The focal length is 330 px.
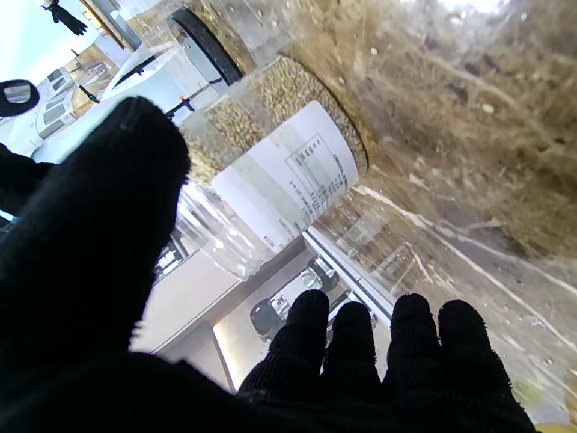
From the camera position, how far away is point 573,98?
6.0 cm

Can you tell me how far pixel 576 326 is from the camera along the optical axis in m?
0.115

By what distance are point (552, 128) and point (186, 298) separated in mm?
998

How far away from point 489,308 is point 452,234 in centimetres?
6.6

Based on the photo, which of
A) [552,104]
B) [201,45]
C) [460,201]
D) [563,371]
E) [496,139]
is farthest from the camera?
[201,45]

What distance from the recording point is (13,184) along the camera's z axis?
27.7cm

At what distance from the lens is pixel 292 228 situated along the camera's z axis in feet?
0.530

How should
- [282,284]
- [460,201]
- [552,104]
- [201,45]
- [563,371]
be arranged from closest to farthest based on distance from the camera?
[552,104] < [460,201] < [563,371] < [201,45] < [282,284]

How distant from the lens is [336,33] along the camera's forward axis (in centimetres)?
11.5

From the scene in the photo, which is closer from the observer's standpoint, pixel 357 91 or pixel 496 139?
pixel 496 139

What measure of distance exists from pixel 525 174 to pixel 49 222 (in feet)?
0.362

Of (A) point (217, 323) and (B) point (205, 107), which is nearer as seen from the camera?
(B) point (205, 107)

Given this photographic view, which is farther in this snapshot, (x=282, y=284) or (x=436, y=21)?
(x=282, y=284)

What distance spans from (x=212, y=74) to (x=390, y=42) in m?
0.211

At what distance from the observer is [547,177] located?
79 mm

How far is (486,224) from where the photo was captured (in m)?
0.119

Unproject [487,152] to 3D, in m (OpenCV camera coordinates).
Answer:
(0.059, -0.019, 0.092)

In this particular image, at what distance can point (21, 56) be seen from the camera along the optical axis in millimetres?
3116

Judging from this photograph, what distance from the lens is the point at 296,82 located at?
151 millimetres

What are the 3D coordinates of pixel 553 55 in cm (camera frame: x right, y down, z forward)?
(5.2, -3.2, 5.8)

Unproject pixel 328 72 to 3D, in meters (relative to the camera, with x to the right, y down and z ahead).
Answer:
(0.017, -0.061, 0.138)

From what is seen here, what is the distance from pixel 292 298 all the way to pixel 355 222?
54.4cm

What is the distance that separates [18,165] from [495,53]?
1.116 feet
